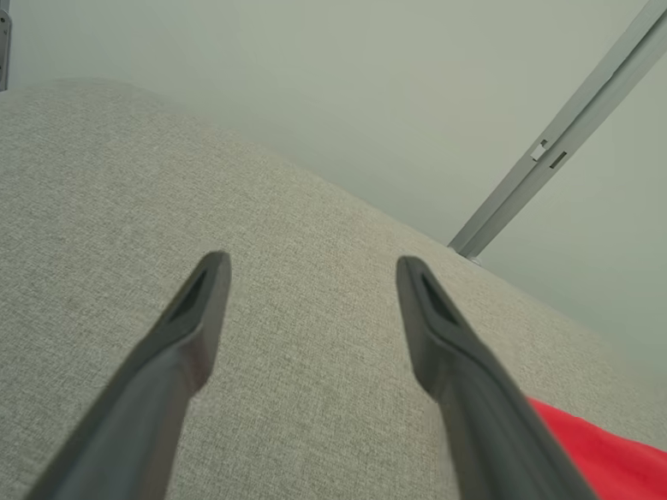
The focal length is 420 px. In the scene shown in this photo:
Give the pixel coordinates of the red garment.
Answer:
[634,491]

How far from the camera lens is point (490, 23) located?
0.577m

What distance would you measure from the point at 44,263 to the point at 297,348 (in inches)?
6.10

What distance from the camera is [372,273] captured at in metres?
0.363

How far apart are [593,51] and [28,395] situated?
71.8cm

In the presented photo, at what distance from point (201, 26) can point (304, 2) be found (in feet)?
0.542

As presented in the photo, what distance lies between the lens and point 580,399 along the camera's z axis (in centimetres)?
37.6

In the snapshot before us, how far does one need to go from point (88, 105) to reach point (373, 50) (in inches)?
16.22

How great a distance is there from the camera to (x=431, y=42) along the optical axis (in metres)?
0.600

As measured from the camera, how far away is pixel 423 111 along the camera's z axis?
656 mm

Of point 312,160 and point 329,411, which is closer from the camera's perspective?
point 329,411

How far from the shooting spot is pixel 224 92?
2.224 feet

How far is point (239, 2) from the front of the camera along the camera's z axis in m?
0.601

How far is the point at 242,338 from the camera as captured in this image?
24.8 cm

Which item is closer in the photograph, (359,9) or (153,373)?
(153,373)

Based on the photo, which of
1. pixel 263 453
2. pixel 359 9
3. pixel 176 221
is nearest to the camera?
pixel 263 453

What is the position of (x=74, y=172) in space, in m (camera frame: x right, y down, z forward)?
(-0.186, -0.056, 0.285)

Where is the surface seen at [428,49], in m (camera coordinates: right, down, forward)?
(0.136, -0.288, 0.605)
